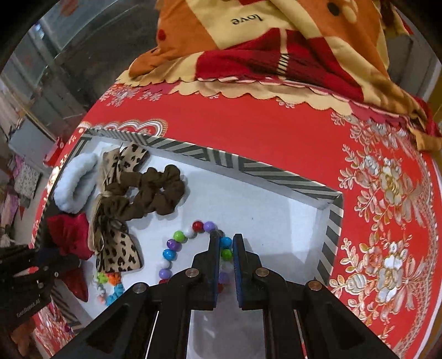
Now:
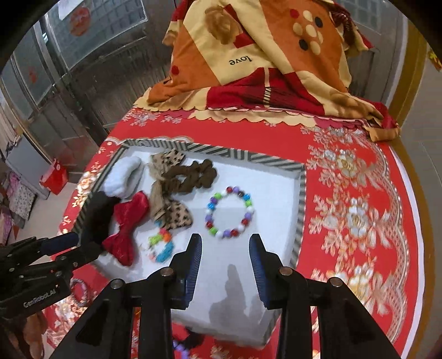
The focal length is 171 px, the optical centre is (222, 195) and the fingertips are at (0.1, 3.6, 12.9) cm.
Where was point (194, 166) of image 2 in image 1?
[149, 176]
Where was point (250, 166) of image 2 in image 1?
[244, 180]
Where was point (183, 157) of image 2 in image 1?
[145, 155]
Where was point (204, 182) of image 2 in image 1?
[158, 207]
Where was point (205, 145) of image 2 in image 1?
[168, 140]
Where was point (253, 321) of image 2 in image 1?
out of view
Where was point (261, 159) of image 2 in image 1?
[261, 171]
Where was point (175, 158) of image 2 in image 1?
[132, 156]
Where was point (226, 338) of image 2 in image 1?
out of view
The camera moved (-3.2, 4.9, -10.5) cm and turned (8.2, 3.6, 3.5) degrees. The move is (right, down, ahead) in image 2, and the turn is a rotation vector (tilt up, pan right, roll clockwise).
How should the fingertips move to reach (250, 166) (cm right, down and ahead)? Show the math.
Same point in image 1: (244, 180)
Lens distortion: small
Corrected for the turn = (244, 180) rotated by (-8.2, -3.6, -3.5) degrees = (233, 204)
Shift in y = 204 - 166 = 38 px
Pixels from centre = 204 - 195 = 9 px
Depth = (focal length · move down - pixels from centre · move ahead) / shift = (171 · 4.9 - 9 · (-10.5)) / 38 = (837.9 - (-94.5)) / 38 = 932.4 / 38 = 24.5 cm
Right of the camera ≈ 4.1 cm
Down from the camera ≈ -4.4 cm
From the fingertips = (right, down, depth) - fingertips = (4.1, -4.4, 24.5) - (0.1, 3.6, 12.9) = (4.0, -8.0, 11.6) cm
Between the fingers? no
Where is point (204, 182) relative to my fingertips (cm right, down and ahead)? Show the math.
Same point in image 1: (158, 207)
Lens distortion: small
Corrected for the turn = (158, 207) rotated by (-8.2, -3.6, -3.5) degrees = (145, 237)
Shift in x = 145 - 204 = -59 px
Pixels from centre = 145 - 222 = -77 px
Depth = (focal length · move right - pixels from centre · move ahead) / shift = (171 · (-3.2) - (-77) · (-10.5)) / (-59) = (-547.2 - 808.5) / (-59) = -1355.7 / (-59) = 23.0 cm
Right of the camera ≈ -2.6 cm
Down from the camera ≈ -1.8 cm
From the fingertips = (right, down, depth) - fingertips = (-2.6, -1.8, 23.0) - (0.1, 3.6, 12.9) = (-2.7, -5.4, 10.1) cm
Between the fingers? no
